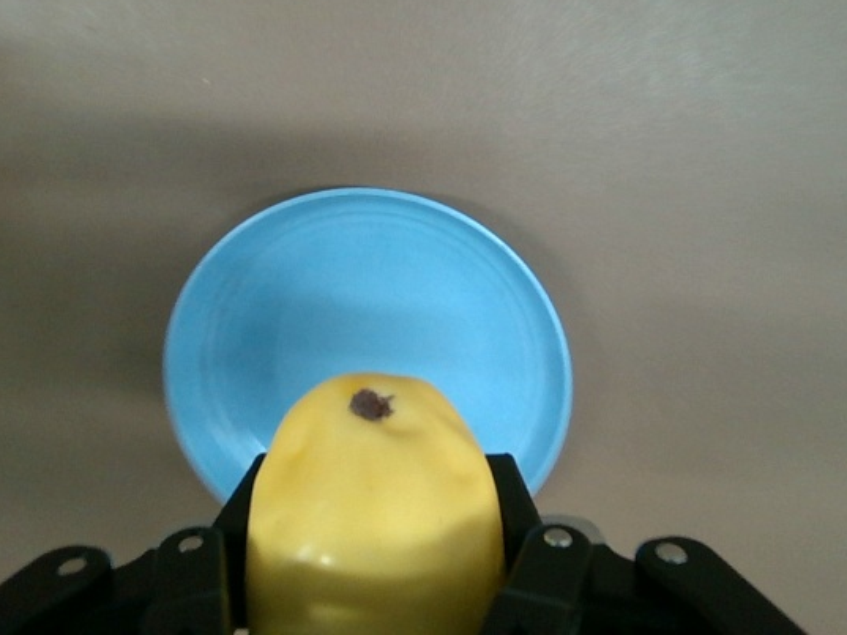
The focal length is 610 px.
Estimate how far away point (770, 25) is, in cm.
26.3
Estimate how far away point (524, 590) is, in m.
0.092
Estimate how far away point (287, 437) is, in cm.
13.7
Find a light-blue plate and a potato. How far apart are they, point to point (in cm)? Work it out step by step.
Light-blue plate: pixel (368, 304), depth ≈ 29.7 cm
Potato: pixel (371, 517), depth ≈ 11.4 cm
Offset in the image plane ≈ 3.2 cm
Depth offset = 29.7 - 11.4 = 18.3 cm
Distance = sqrt(offset in the image plane^2 + depth offset^2) = sqrt(3.2^2 + 18.3^2) = 18.6 cm
